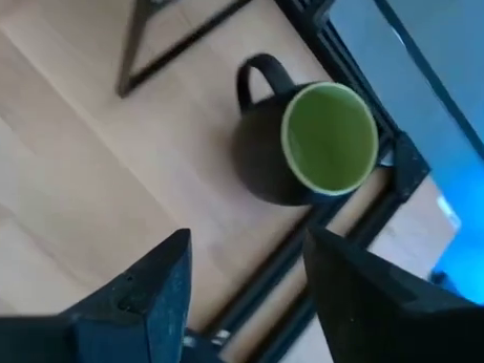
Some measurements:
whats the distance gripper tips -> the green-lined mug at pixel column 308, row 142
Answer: Distance from the claw tips to the green-lined mug at pixel column 308, row 142 is estimated at 0.211 meters.
